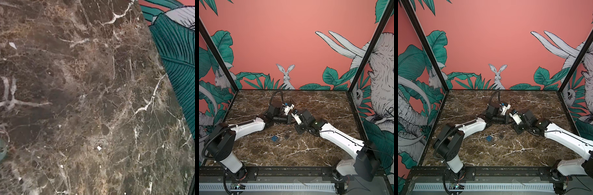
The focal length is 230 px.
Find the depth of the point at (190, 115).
It's 634 mm away.
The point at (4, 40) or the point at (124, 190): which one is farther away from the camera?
It's the point at (124, 190).
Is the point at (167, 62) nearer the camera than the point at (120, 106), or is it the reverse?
Going with the point at (120, 106).
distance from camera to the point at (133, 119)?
394 mm or so.
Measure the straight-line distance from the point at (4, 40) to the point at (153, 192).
308 mm
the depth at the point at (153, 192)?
377 mm from the camera.
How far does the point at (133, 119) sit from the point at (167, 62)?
It comes to 294 mm.
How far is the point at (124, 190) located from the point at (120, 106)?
About 127 mm apart.
